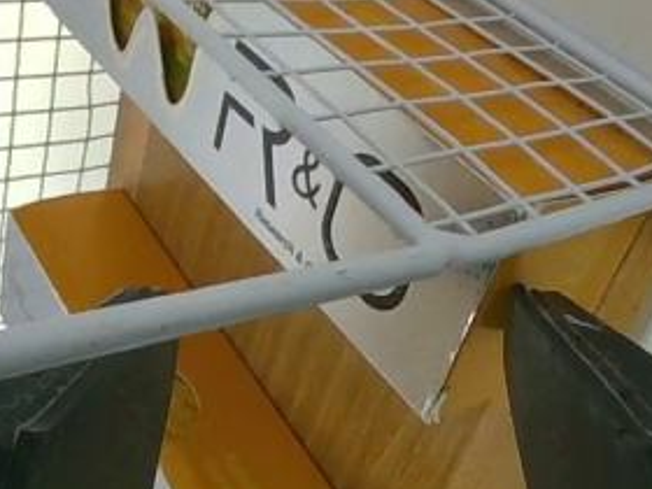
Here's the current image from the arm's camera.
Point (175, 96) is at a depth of 0.20 meters.
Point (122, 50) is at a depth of 0.22 meters.
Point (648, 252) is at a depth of 0.17 meters.
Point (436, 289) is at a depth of 0.15 meters.
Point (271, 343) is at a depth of 0.27 meters.
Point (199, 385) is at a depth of 0.27 meters.
